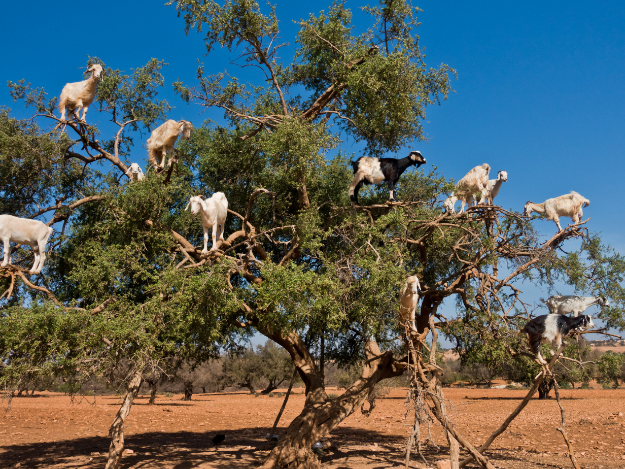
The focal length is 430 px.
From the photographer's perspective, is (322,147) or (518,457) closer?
(322,147)

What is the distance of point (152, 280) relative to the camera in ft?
27.3

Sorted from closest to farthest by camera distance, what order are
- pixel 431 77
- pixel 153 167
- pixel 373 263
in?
pixel 373 263 → pixel 153 167 → pixel 431 77

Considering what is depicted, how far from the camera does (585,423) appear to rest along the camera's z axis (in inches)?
596

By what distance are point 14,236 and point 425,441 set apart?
38.9 feet

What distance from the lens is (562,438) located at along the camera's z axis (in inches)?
515

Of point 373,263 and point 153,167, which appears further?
point 153,167

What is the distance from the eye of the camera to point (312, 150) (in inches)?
310

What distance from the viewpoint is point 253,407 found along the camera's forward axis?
22.9 metres

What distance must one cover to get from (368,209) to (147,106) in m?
5.93

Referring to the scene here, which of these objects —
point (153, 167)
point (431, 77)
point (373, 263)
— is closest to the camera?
point (373, 263)

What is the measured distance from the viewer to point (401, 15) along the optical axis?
9412 millimetres

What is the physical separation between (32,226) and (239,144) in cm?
458

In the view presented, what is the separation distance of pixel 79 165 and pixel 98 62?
7.79 ft

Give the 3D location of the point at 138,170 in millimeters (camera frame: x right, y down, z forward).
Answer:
(-3387, -1251, 8437)

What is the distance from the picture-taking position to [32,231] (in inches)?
275

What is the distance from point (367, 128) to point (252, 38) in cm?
326

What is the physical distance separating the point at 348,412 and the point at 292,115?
6.19 m

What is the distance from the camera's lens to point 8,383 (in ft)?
19.8

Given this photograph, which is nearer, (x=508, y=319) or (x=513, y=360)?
(x=508, y=319)

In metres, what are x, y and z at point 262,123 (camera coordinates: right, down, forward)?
(-1.04, -2.28, 8.89)

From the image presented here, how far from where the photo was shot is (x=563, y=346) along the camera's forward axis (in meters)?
6.66

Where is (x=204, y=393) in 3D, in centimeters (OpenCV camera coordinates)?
(-912, 1343, 3662)
